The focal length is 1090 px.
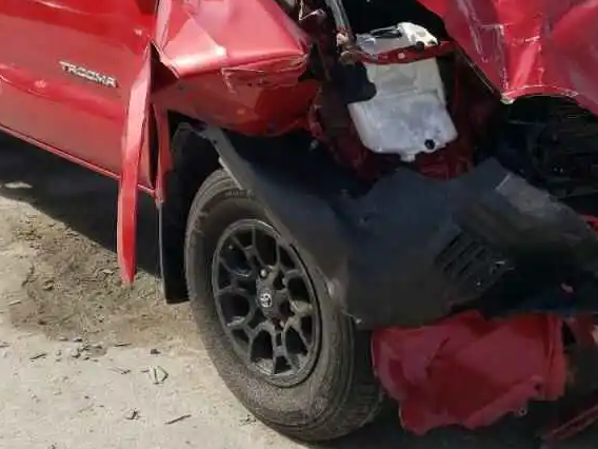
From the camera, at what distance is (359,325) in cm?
287

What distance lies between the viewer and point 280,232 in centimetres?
302

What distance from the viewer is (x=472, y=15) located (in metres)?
2.80

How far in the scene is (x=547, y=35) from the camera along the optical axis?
9.04 ft

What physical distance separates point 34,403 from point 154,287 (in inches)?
41.3

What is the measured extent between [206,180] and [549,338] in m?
1.17

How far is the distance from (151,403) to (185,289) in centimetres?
39

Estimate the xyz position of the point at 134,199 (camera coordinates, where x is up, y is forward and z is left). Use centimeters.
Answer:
(8, 336, 51)

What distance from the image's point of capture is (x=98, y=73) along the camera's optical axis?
150 inches

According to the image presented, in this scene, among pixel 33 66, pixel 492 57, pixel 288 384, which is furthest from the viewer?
pixel 33 66

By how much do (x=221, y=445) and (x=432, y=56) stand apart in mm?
1345

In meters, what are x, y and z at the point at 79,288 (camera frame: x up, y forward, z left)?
(-0.26, 4.55, 0.91)

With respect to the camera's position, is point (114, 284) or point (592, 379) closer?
point (592, 379)

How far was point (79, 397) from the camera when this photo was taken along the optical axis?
3.66m

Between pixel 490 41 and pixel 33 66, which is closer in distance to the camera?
pixel 490 41

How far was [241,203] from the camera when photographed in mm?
3222

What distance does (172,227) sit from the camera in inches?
141

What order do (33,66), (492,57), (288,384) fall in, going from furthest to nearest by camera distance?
(33,66)
(288,384)
(492,57)

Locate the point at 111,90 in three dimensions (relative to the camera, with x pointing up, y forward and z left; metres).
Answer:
(0.47, 3.78, 0.66)

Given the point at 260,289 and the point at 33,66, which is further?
the point at 33,66

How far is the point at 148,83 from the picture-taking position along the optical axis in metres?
3.31

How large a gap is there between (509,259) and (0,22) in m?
2.52

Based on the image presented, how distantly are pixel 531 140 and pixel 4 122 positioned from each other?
255cm
